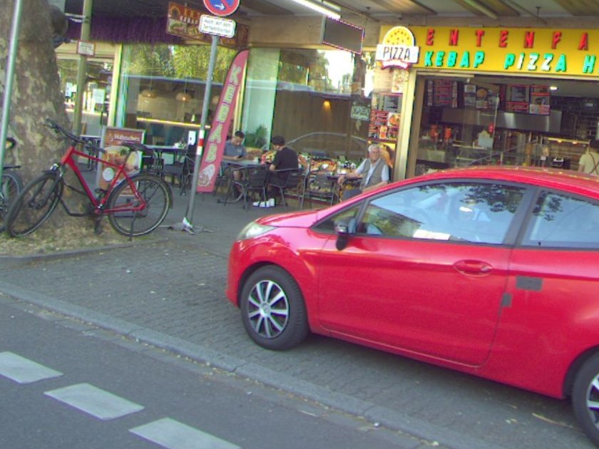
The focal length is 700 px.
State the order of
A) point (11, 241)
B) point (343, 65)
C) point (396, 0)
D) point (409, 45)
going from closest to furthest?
point (11, 241) → point (396, 0) → point (409, 45) → point (343, 65)

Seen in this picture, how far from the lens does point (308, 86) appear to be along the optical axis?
46.4 ft

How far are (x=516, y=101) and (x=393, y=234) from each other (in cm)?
950

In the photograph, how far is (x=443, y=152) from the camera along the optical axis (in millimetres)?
16731

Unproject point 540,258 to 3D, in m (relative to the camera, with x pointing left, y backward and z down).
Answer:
(-1.40, -3.94, 0.20)

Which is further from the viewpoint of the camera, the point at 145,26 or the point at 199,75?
the point at 199,75

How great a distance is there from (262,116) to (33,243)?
6.58 meters

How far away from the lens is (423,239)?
15.5 ft

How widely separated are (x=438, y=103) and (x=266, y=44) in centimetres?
385

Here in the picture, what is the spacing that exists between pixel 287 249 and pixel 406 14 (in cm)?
718

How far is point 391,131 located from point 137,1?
5.66 metres

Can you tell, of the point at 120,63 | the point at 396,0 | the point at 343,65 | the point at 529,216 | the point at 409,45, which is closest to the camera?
the point at 529,216

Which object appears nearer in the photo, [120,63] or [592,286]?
[592,286]

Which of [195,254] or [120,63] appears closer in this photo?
[195,254]

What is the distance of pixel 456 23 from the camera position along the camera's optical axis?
10529 millimetres

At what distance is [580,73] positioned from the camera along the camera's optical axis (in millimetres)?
9216

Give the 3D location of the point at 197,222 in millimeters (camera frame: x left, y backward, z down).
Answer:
(1367, -10291, -54)

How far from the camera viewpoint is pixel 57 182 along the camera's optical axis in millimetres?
7671

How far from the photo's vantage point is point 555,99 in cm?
1538

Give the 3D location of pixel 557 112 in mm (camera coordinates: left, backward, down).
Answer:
(-5775, -14976, -2387)

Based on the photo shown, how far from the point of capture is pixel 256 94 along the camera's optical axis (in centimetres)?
1368

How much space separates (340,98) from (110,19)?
612 centimetres

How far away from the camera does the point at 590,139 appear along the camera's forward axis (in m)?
14.9
